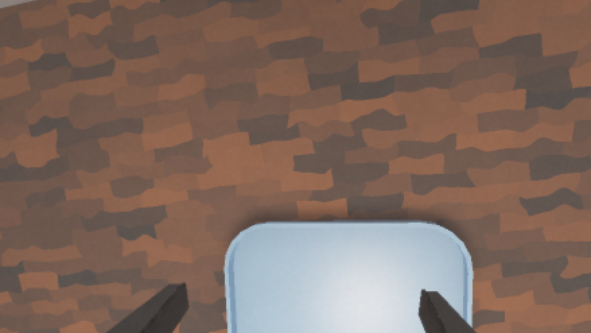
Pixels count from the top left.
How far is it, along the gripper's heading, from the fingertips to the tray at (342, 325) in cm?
21.4
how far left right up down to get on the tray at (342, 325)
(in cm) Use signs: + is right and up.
+2.7, -17.6
